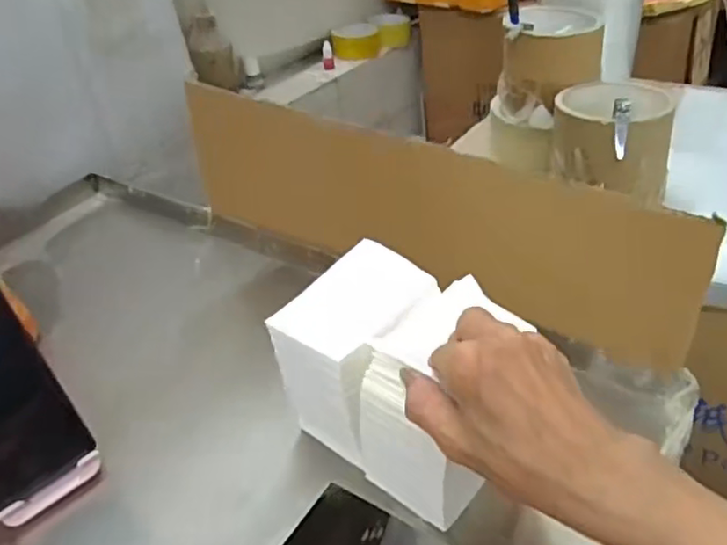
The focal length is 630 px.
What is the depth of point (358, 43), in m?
1.182
